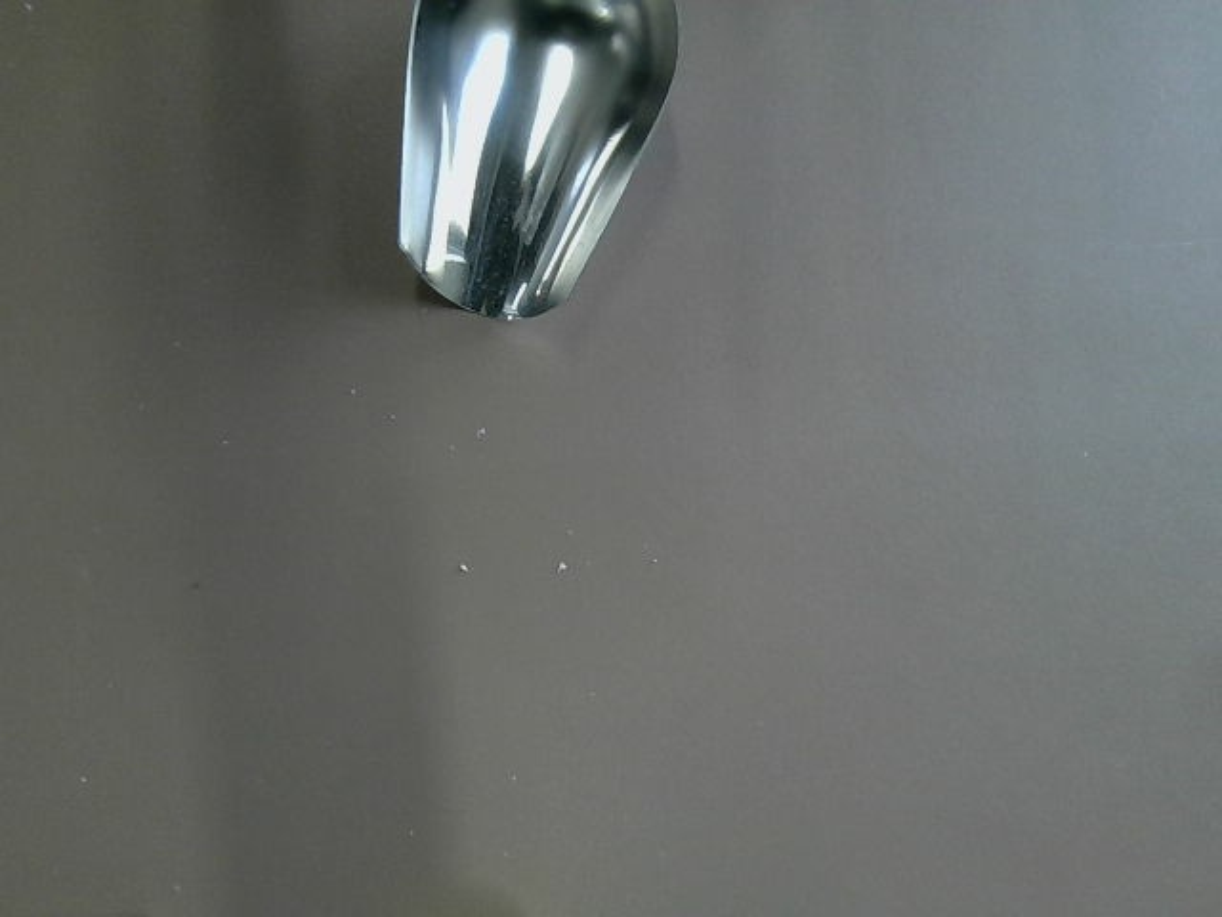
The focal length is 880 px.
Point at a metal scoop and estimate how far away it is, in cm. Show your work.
Pixel: (537, 144)
Edges: (402, 155), (638, 161)
Size in the image = sqrt((638 - 402)^2 + (161 - 155)^2) = 236 px
True size: about 8.9 cm
Depth = focal length * true size / size in the image = 880 * 8.9 / 236 = 33.2 cm
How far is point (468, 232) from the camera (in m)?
0.338
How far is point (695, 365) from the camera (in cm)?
36.0
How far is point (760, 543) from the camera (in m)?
0.362
